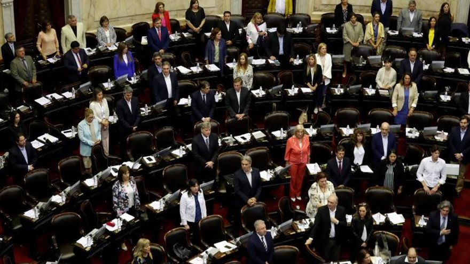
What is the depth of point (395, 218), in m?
12.53
